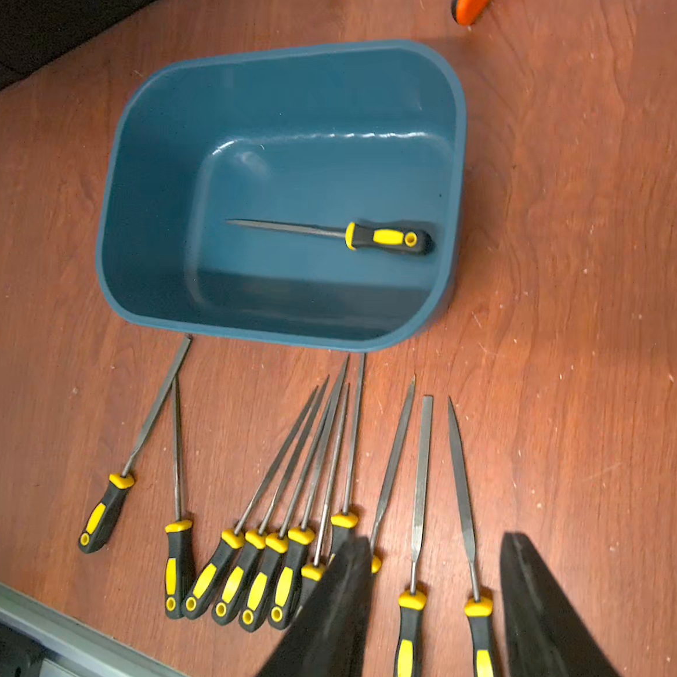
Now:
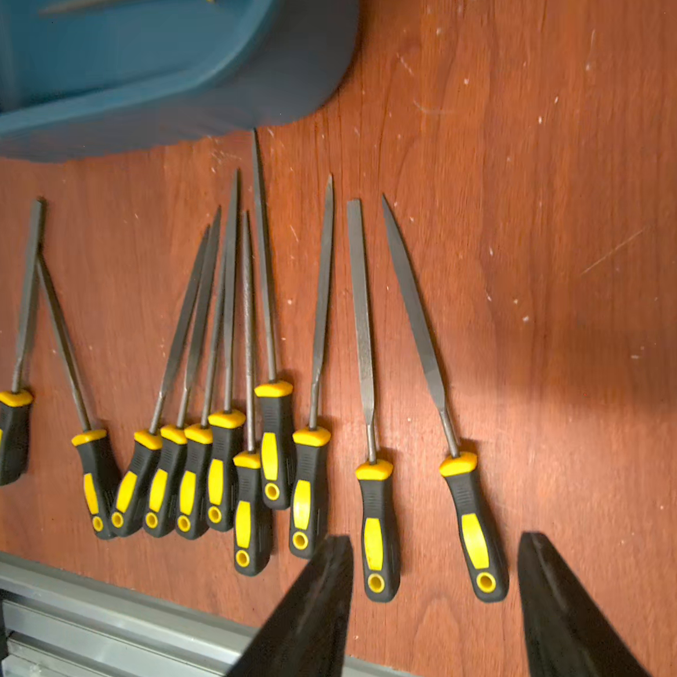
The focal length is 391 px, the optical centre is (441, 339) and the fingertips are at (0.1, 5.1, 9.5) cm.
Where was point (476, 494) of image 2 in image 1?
[489, 634]
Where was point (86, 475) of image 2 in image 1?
[171, 559]
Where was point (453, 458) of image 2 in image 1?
[475, 601]
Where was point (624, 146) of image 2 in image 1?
[613, 407]
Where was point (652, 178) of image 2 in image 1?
[629, 431]
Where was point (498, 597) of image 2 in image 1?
out of view
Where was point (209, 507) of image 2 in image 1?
[273, 607]
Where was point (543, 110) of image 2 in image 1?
[563, 371]
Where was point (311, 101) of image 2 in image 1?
[412, 332]
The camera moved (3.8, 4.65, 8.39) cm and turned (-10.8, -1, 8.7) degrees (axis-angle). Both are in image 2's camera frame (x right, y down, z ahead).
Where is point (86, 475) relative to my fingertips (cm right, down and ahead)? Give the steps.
Match in image 1: (171, 559)
Lens distortion: small
Corrected for the turn = (171, 559) rotated by (10.8, 1, -8.7) degrees = (231, 502)
Disparity in x = 231 - 86 = 145 px
Pixels from centre = 231 - 441 = -210 px
Depth = (focal length * move right - pixels from centre * move ahead) / disparity = (391 * 3.8 - (-210) * 8.39) / 145 = (1485.8 - (-1761.9)) / 145 = 3247.7 / 145 = 22.4 cm
Right of the camera ~ -20.4 cm
Down from the camera ~ 7.3 cm
Offset = (right, down, depth) - fingertips = (-20.4, 7.3, 22.4) - (0.1, 5.1, 9.5) = (-20.5, 2.2, 12.9) cm
Between the fingers? no
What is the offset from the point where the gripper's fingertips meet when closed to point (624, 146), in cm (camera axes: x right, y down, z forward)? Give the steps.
Match in image 1: (613, 407)
Lens distortion: small, but non-square pixels can throw off triangulation
Depth ~ 15.0 cm
Right of the camera ~ 7.0 cm
Down from the camera ~ -6.9 cm
Offset = (right, down, depth) - fingertips = (7.0, -6.9, 15.0) - (0.1, 5.1, 9.5) = (6.9, -12.0, 5.5) cm
Between the fingers? no
